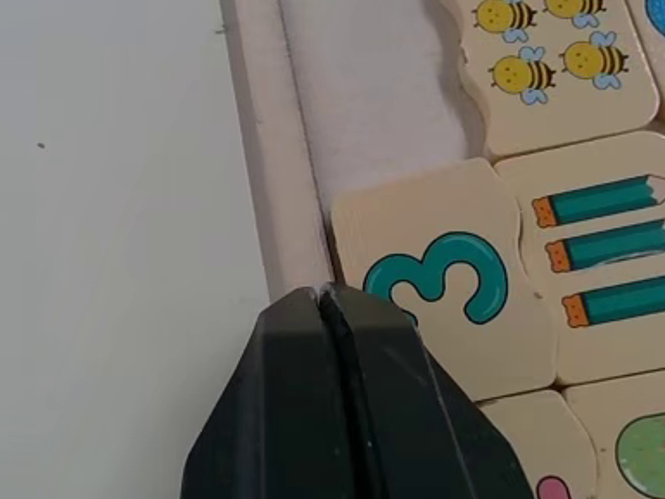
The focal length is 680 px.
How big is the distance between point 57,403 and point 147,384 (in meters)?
0.016

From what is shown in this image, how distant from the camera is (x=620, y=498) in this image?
3.83 inches

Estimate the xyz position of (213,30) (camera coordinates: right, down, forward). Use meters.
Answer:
(-0.023, -0.041, 0.125)

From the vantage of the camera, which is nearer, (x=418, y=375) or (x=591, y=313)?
(x=418, y=375)

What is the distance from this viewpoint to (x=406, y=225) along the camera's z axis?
110 mm

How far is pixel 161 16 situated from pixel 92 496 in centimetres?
8.8

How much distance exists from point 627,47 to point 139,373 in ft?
0.315

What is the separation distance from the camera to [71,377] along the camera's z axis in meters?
0.110

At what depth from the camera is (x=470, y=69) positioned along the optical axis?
0.116m

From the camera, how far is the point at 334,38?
0.400 ft

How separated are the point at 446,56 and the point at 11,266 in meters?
0.085

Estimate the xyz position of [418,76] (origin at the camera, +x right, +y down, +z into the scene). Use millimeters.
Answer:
(15, -30, 118)

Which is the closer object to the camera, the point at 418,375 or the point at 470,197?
the point at 418,375

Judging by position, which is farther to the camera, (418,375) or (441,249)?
(441,249)

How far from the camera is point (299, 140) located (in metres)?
0.117

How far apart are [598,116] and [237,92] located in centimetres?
6.0

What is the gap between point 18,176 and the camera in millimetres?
120

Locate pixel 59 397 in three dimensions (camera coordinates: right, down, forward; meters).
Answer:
(-0.045, 0.025, 0.109)

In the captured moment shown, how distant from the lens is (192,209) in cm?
11.6

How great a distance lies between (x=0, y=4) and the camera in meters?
0.132

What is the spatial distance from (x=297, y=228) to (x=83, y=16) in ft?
0.207
